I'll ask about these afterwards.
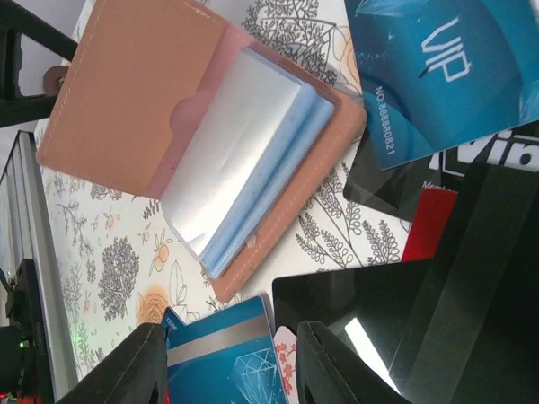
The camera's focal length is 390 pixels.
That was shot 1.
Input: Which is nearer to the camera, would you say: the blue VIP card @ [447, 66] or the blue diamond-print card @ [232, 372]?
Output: the blue VIP card
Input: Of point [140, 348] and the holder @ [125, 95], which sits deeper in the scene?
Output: the holder @ [125, 95]
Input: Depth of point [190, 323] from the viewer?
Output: 20.2 centimeters
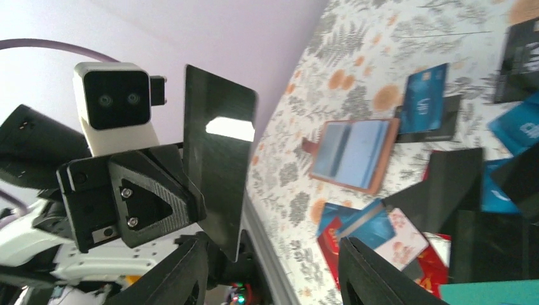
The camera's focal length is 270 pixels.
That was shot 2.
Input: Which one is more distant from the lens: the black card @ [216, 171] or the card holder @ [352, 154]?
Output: the card holder
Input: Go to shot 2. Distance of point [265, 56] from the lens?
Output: 69.8 centimeters
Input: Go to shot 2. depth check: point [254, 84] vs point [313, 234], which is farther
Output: point [254, 84]
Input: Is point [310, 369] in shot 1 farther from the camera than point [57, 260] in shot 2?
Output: nope
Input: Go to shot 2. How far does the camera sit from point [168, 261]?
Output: 7.4 centimeters
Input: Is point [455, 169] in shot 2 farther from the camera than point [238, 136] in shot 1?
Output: yep
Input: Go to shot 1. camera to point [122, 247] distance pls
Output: 26.7 centimeters
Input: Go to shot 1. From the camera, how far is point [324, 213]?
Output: 15.8 centimeters
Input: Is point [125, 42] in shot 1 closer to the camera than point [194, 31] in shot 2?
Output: yep
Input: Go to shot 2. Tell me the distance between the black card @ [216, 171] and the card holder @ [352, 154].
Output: 30.1 centimeters
